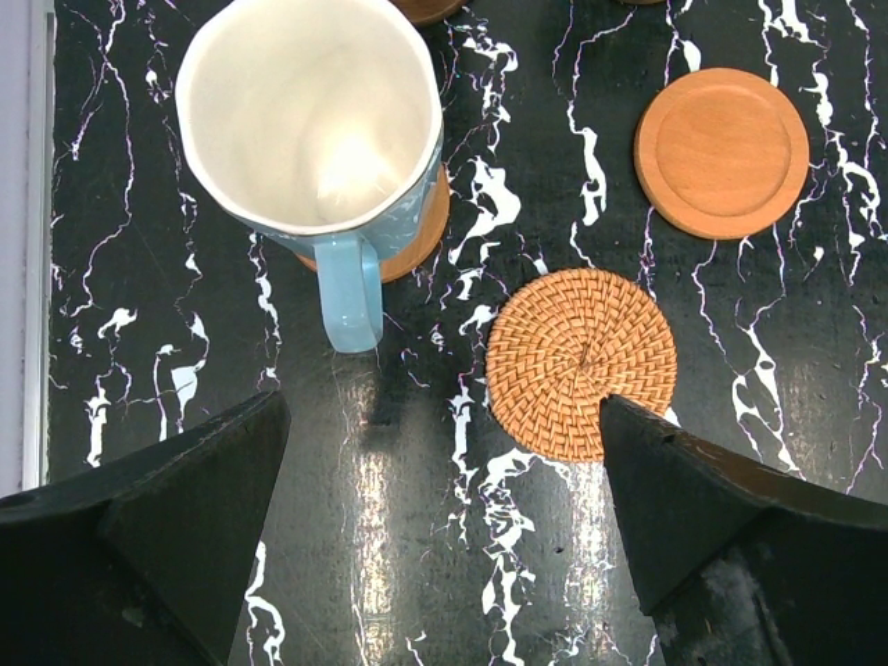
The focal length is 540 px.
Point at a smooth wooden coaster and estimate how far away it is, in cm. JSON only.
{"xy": [396, 267], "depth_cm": 27.5}
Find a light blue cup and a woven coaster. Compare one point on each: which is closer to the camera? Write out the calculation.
Light blue cup: at (310, 107), depth ≈ 23.3 cm
Woven coaster: at (580, 336), depth ≈ 27.5 cm
Depths: 23.3 < 27.5
Answer: light blue cup
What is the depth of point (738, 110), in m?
0.28
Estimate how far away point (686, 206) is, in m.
0.28
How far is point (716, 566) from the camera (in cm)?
8.4
